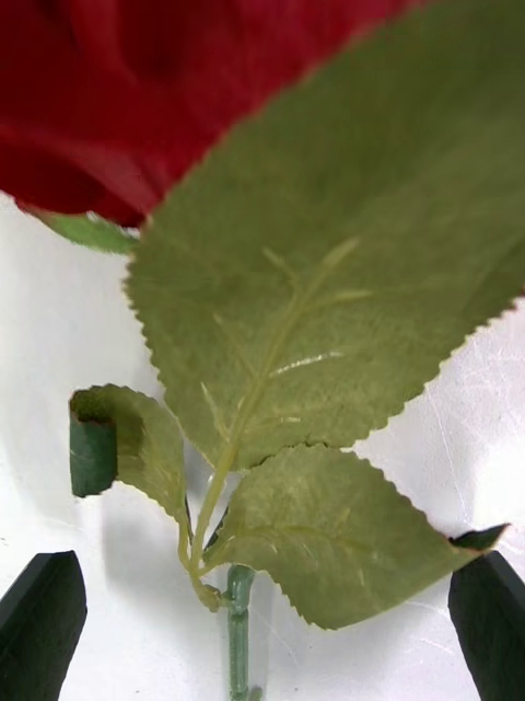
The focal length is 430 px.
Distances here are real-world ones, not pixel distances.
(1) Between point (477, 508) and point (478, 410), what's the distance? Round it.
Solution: 1 in
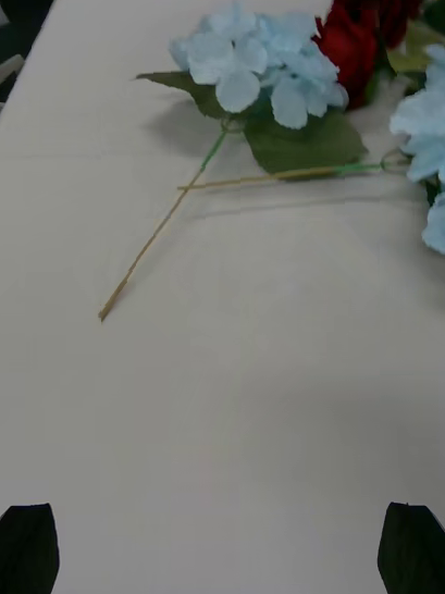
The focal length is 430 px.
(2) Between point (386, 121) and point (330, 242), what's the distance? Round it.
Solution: 6 in
